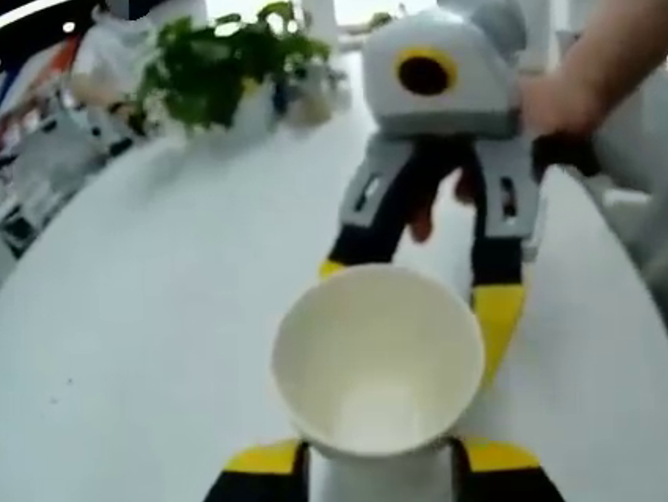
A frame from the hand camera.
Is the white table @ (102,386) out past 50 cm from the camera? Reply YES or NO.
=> NO
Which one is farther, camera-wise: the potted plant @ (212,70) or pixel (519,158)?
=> the potted plant @ (212,70)
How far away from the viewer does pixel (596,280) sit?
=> 23.9 cm
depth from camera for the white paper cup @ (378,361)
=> 13.2 cm
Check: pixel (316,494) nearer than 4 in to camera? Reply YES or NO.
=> NO
